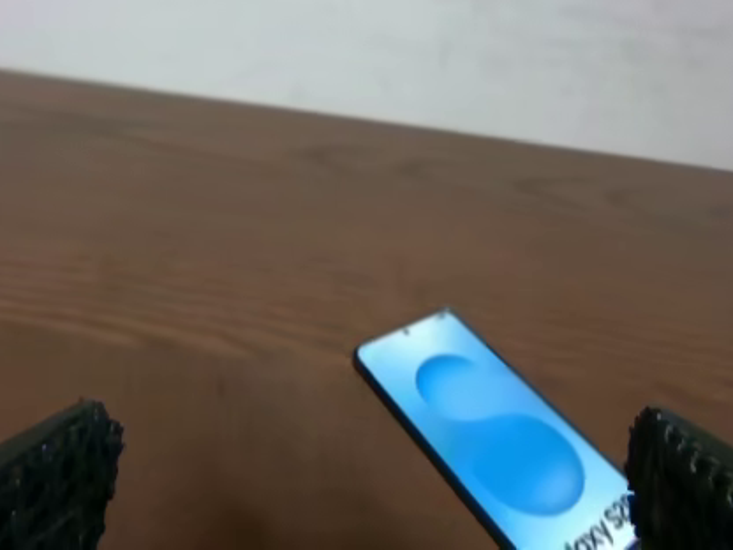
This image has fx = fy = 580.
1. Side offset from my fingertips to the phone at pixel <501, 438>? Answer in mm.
Close to 62 millimetres right.
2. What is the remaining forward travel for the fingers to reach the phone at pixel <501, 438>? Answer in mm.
I'd say 140 millimetres.
